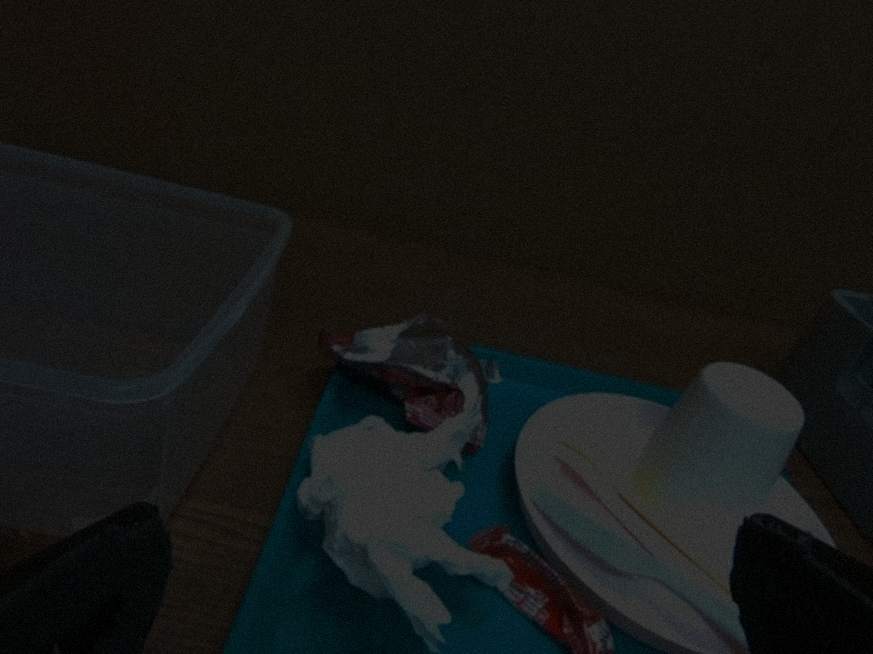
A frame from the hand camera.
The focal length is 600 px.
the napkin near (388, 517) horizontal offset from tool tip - Left: 1.1 inches.
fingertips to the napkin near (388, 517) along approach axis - 4.8 inches.
